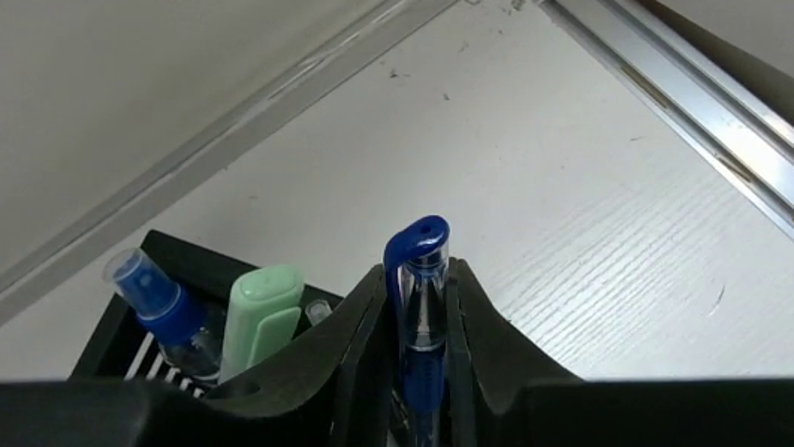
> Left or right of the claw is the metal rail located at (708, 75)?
right
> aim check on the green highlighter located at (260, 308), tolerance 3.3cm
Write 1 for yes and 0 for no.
0
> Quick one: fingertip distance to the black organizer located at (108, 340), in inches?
6.4
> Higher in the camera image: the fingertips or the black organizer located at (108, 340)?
the fingertips
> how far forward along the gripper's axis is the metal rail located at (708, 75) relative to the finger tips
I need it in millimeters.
227
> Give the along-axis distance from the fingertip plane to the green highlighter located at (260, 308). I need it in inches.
0.4
